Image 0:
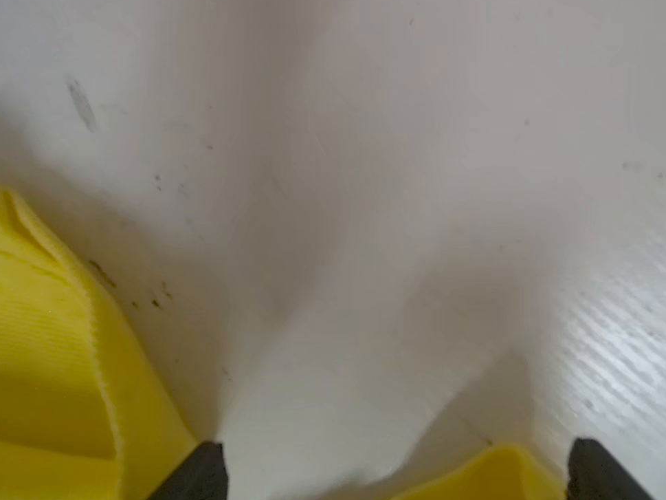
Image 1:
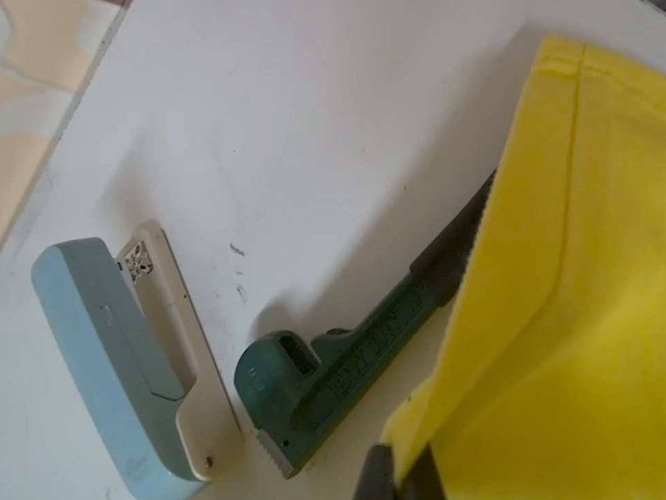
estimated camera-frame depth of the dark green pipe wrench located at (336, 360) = 9 in
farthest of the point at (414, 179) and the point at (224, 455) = The point at (224, 455)
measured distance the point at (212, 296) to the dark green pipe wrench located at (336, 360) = 4 in
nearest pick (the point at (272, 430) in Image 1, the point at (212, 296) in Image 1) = The point at (272, 430) in Image 1
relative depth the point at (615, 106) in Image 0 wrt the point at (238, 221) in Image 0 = -1 in
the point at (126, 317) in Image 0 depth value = 5 in
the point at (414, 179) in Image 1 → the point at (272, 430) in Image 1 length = 5 in
